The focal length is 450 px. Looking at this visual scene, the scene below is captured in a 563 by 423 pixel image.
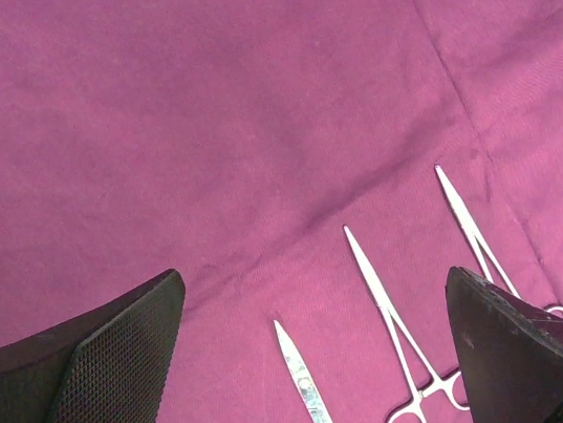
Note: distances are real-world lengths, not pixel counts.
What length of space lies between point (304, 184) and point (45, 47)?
0.146 meters

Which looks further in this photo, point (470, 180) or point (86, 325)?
point (470, 180)

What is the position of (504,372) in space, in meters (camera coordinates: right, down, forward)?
(0.051, 0.036, 0.098)

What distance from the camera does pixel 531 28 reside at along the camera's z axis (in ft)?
0.877

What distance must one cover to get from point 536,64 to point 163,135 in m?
0.228

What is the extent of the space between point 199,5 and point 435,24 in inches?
5.23

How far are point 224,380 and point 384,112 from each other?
0.596 feet

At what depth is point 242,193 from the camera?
0.833 ft

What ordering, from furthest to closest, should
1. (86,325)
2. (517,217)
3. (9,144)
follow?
(517,217), (9,144), (86,325)

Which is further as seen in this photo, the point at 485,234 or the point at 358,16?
the point at 485,234

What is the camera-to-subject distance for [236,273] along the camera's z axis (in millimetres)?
259

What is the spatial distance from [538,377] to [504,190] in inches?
8.73

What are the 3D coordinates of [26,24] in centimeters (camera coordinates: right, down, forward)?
(-12.2, -9.0, 22.7)

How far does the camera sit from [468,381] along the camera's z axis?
123 mm

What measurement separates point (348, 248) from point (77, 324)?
188 millimetres

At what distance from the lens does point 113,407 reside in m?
0.099

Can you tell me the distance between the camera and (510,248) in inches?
11.25

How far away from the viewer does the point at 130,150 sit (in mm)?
242

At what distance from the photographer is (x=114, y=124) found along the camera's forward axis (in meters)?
0.239

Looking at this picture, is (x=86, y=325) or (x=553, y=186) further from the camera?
(x=553, y=186)

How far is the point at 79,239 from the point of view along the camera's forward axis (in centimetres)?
24.4

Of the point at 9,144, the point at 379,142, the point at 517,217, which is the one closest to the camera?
the point at 9,144

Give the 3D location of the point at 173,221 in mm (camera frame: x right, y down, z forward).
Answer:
(-58, 6, 250)
